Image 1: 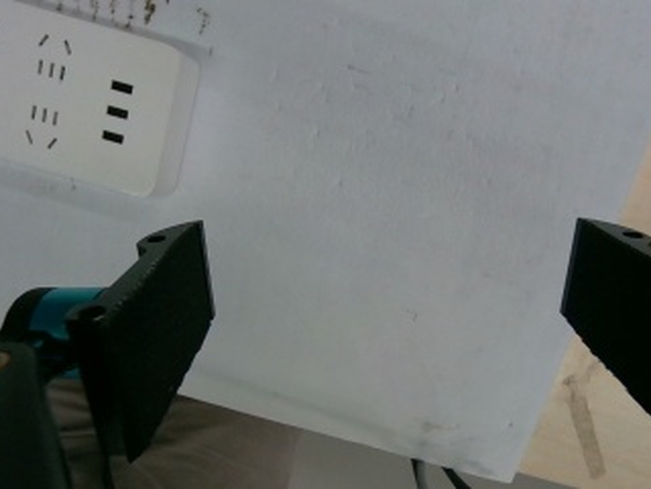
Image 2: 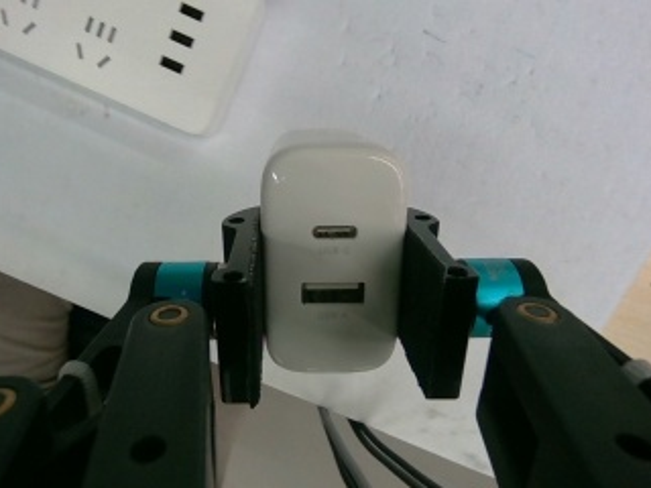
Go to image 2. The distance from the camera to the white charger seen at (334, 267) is 11 centimeters.
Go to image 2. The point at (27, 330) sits 43 centimeters from the camera.
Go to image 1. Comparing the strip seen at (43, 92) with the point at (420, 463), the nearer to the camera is the strip seen at (43, 92).
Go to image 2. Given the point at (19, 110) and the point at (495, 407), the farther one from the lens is the point at (19, 110).
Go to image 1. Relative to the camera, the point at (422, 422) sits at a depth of 30 centimeters.
